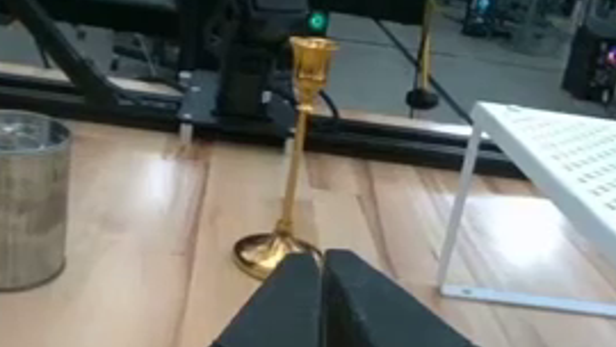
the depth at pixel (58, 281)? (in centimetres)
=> 45.7 cm
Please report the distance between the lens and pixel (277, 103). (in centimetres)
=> 79.8 cm
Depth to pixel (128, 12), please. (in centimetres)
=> 113.8 cm
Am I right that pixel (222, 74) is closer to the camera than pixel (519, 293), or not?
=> no
